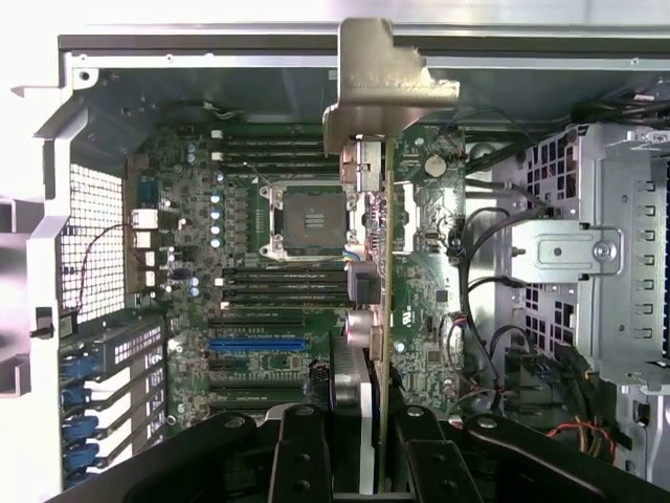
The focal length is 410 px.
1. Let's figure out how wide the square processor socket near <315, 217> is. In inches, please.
2.3 in
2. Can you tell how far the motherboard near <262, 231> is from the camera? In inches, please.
15.3 in
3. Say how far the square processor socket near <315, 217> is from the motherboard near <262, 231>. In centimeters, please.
5.2 cm
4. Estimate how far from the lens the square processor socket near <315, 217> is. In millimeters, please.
387 mm
